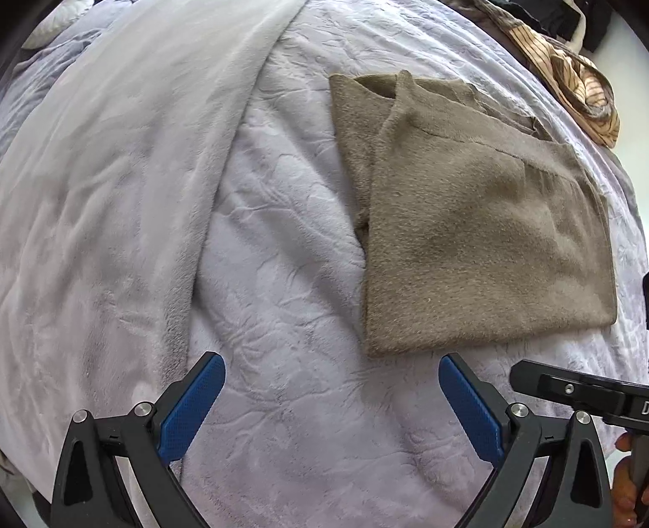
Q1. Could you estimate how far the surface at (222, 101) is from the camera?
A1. 207 mm

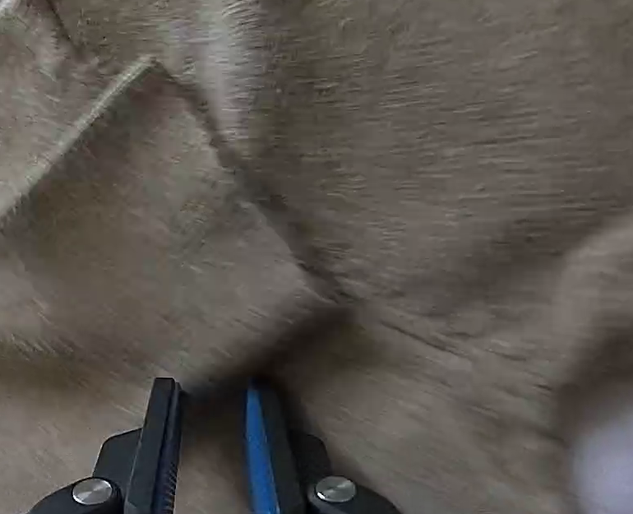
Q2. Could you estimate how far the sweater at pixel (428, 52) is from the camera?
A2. 94 mm

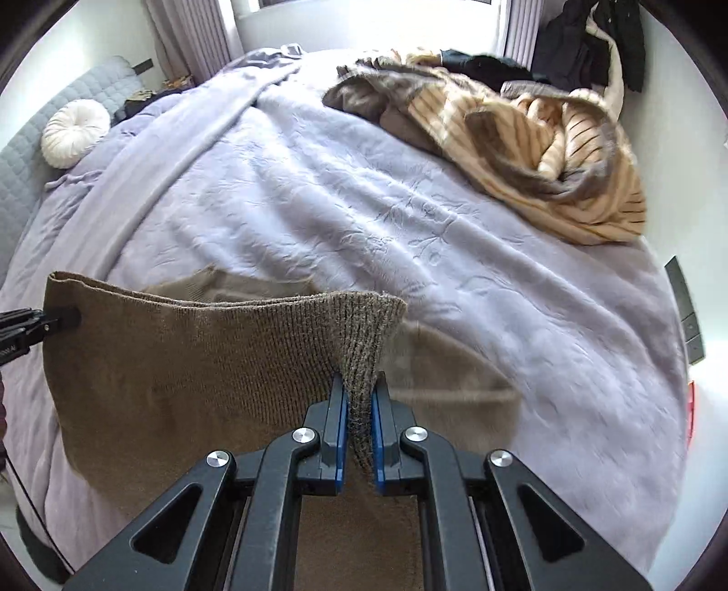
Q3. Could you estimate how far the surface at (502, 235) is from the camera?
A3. 249 mm

